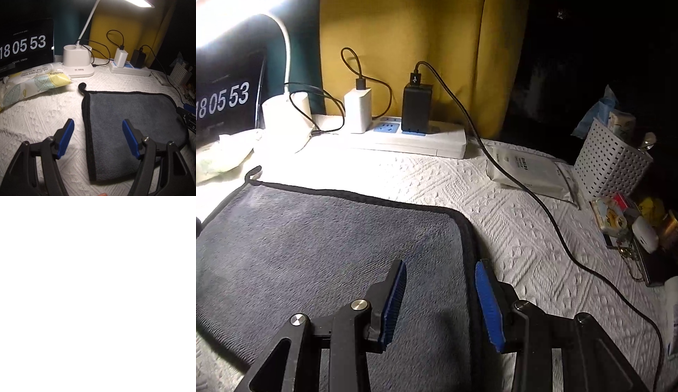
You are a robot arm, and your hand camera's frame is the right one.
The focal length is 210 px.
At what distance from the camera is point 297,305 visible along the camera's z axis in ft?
0.38

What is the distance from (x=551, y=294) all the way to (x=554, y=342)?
12.7 centimetres

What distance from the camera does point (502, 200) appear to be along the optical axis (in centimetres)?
25.0

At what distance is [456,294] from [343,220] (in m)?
0.12

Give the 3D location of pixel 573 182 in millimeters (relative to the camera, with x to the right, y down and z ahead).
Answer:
(225, -26, 302)

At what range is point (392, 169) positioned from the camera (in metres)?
0.27

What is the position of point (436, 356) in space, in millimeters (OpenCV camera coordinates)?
(-1, 100, 106)

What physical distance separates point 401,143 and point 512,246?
19.9 cm

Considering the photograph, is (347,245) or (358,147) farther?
(358,147)

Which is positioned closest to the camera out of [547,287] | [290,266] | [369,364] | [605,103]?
[369,364]

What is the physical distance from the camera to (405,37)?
242mm

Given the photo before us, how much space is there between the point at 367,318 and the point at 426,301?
0.251 feet

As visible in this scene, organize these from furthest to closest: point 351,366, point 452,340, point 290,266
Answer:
point 290,266
point 452,340
point 351,366

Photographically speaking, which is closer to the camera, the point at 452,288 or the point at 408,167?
the point at 452,288

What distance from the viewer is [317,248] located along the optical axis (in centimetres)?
15.9

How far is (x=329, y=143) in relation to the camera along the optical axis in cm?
29.2

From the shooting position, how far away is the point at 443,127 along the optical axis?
0.32 m

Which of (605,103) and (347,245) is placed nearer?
(347,245)

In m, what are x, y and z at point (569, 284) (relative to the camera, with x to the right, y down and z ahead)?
(0.133, 0.086, 0.170)

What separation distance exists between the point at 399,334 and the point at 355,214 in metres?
0.12

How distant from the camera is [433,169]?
0.907 ft

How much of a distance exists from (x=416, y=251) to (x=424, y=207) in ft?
0.18

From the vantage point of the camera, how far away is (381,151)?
0.29 m
